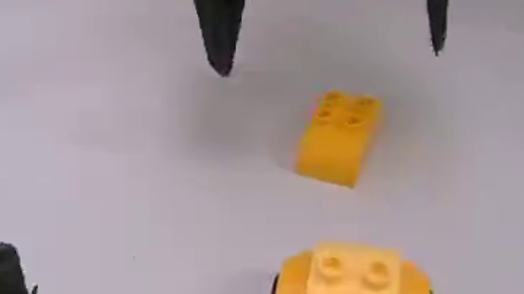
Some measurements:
narrower than 7.3 centimeters, the small yellow block near (335, 137)? Answer yes or no. Yes
Estimate depth: the small yellow block near (335, 137). Reply in plain English. The camera depth at the small yellow block near (335, 137) is 28.9 centimeters.
